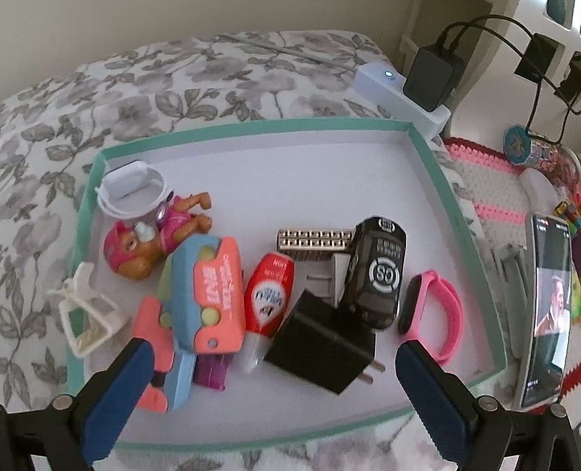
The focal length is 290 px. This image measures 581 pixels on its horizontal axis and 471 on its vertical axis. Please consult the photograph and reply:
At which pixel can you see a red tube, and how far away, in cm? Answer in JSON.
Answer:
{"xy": [267, 300], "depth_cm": 16.8}

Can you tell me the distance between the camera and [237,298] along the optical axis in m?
0.158

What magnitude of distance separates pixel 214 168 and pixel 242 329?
14.3 centimetres

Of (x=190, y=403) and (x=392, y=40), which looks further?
(x=392, y=40)

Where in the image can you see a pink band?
(438, 309)

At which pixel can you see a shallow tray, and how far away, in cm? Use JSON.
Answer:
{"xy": [258, 127], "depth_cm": 23.3}

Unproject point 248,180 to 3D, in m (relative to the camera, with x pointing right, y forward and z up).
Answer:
(-0.034, 0.233, 0.045)

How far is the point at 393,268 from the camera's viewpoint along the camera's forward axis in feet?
0.483

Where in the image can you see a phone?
(547, 309)

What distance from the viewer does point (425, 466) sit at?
0.140 m

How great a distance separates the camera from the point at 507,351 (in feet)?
0.603

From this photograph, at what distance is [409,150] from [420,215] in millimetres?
70

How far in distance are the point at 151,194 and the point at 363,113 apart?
0.229 metres

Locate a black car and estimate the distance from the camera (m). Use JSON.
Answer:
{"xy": [376, 272], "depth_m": 0.145}

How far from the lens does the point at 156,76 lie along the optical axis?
1.017 ft

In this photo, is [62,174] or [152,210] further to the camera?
[62,174]

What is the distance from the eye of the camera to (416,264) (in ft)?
0.692

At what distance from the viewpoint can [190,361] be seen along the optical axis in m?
0.152

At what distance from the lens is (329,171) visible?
0.798ft

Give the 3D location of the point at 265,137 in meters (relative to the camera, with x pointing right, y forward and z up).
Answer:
(-0.021, 0.242, 0.085)

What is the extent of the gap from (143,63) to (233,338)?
1.308ft

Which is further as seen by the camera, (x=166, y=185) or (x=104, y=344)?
(x=166, y=185)

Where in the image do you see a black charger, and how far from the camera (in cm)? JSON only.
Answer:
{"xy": [324, 348], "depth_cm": 14.1}
